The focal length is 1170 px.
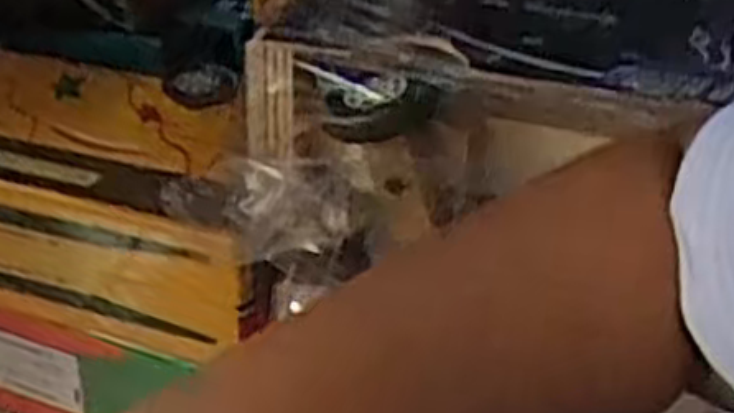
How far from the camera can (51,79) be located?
730mm

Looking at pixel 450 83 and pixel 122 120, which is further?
pixel 122 120

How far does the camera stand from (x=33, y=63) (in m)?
0.754

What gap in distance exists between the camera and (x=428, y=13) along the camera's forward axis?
0.542 metres

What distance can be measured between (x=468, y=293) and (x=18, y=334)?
0.486m

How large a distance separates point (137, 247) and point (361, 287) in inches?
13.70

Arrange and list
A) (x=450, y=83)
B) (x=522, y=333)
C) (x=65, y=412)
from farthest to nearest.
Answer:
(x=65, y=412), (x=450, y=83), (x=522, y=333)

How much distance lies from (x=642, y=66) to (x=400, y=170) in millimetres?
111

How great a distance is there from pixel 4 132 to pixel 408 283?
1.447ft

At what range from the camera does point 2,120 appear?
0.695 meters

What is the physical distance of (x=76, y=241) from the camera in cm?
65.6

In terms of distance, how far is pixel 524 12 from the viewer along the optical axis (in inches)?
21.54

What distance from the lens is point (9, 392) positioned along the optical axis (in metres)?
0.771

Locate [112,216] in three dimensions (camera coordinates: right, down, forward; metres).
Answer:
(-0.139, 0.005, 0.634)

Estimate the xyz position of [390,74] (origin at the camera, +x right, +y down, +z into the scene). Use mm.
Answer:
(10, -57, 504)

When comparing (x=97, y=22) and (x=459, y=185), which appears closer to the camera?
(x=459, y=185)

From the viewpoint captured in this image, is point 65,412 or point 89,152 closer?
point 89,152

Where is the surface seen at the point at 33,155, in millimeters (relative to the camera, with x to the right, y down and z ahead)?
(-194, -30, 670)

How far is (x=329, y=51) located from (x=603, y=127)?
0.122 m

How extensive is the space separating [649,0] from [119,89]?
0.328m

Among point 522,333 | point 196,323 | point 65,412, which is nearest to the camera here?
point 522,333

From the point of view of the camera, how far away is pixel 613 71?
1.642 ft

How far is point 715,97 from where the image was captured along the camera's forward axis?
1.611ft
